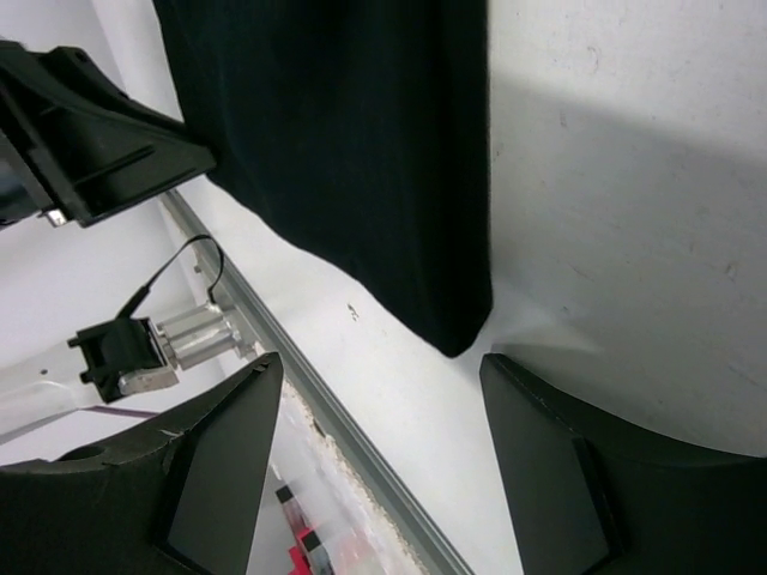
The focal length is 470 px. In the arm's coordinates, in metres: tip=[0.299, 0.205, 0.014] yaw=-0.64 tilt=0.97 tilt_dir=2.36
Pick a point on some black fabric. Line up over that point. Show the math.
Black fabric: pixel (339, 108)
Where the gripper would land: (427, 340)
Offset right in the picture ≈ -0.046 m
Offset up in the picture ≈ 0.063 m
Picture right, in the arm's axes = (cos(yaw), sin(yaw)) = (cos(-0.64), sin(-0.64)) = (0.802, -0.597)
Picture up, in the arm's axes = (-sin(yaw), cos(yaw)) = (0.597, 0.802)
Move = offset right × picture right + offset up × picture up = -0.046 × (0.802, -0.597) + 0.063 × (0.597, 0.802) = (0.001, 0.078) m
Target = tip + move = (0.299, 0.205) + (0.001, 0.078) = (0.300, 0.283) m
Length of the move = √(0.001² + 0.078²) = 0.078 m
Already lined up (within 0.02 m)? 0.078 ≥ 0.02, so no
